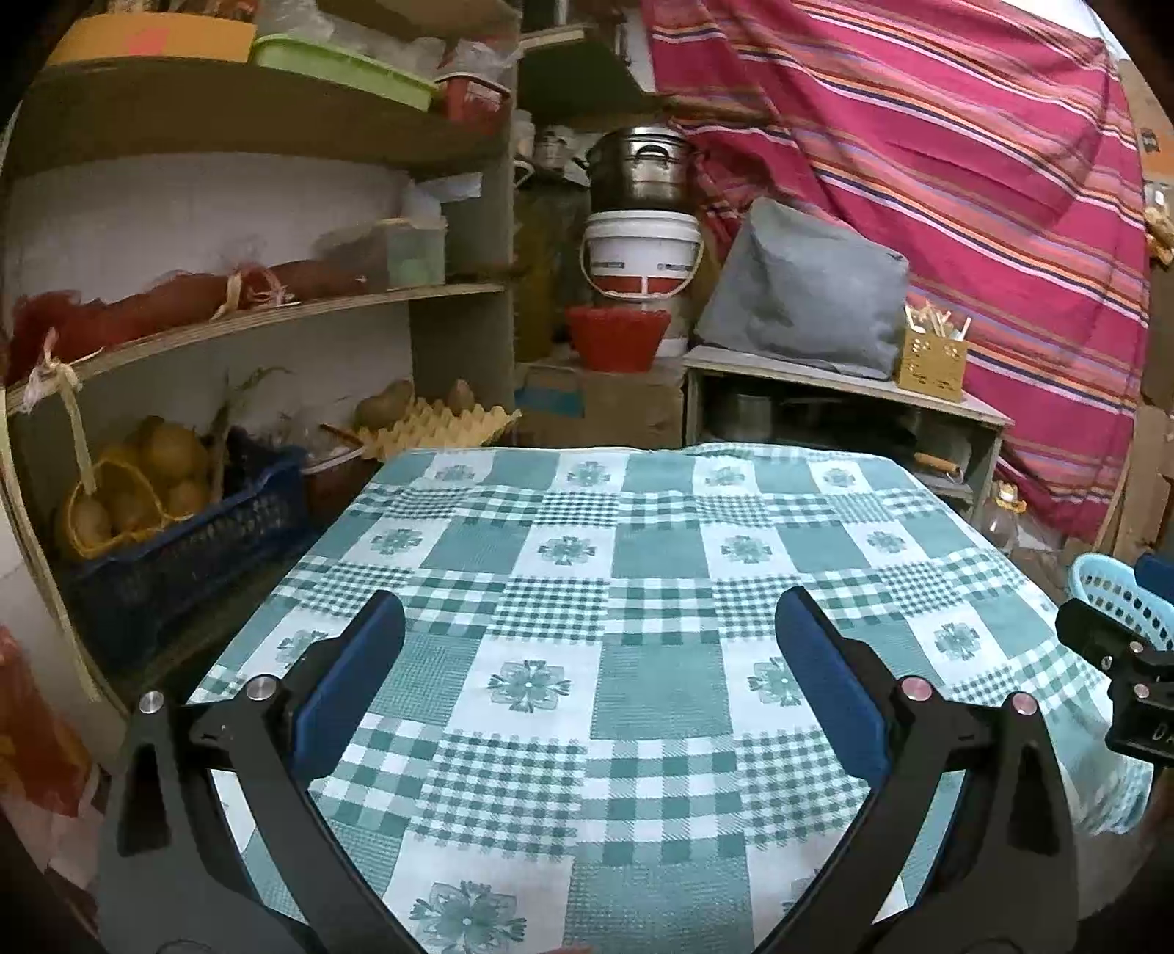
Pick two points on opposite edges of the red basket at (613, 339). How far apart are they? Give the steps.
Real size ≈ 18.9 cm
Edges: (571, 336), (660, 340)
Size in the image = sqrt((660 - 571)^2 + (340 - 336)^2) = 89 px
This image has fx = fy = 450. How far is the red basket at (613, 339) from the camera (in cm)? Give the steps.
Depth = focal length * real size / size in the image = 450 * 18.9 / 89 = 95.6 cm
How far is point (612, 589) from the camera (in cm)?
34.1
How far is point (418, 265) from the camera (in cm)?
67.7
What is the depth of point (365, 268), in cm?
61.5
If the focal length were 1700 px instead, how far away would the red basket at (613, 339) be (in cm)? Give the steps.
Depth = focal length * real size / size in the image = 1700 * 18.9 / 89 = 361.0 cm
